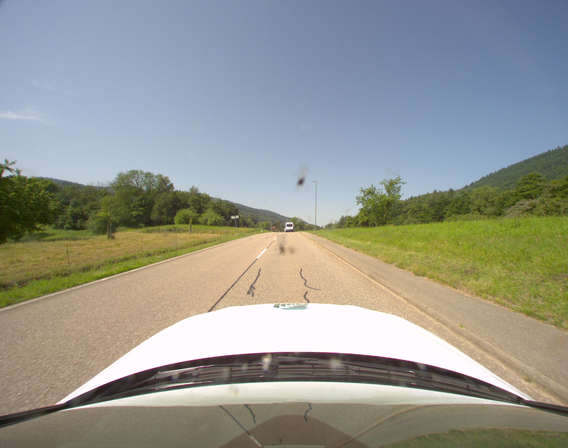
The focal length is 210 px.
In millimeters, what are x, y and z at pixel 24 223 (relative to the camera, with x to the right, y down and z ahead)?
(-19408, 29, 15671)

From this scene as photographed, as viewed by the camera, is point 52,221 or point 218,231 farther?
point 218,231

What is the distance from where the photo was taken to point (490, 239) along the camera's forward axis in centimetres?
627

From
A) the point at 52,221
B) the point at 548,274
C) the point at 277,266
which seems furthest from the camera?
the point at 52,221

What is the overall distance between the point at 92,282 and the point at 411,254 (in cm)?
995

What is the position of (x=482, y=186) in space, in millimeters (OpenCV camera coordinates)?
(58573, -10646, 63927)

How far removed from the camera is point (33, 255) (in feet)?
28.0

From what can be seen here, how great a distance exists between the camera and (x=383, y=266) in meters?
7.24

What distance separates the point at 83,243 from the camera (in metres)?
13.2

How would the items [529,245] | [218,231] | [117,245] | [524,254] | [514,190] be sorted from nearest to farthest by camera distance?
[524,254] → [529,245] → [117,245] → [218,231] → [514,190]

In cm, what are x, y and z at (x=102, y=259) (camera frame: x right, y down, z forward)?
(-791, 157, 909)

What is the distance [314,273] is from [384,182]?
2427 cm

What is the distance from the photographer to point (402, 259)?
288 inches

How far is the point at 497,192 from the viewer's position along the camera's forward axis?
61.5 meters

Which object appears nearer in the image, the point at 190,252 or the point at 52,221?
the point at 190,252

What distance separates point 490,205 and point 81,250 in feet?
278

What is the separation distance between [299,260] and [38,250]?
12464mm

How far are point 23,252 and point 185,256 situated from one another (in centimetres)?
686

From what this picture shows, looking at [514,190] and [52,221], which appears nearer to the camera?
[52,221]

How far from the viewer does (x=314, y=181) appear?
30.7m

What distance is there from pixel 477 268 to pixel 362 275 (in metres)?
2.70

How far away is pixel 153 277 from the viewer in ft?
20.6

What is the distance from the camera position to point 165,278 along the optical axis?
6.10 metres
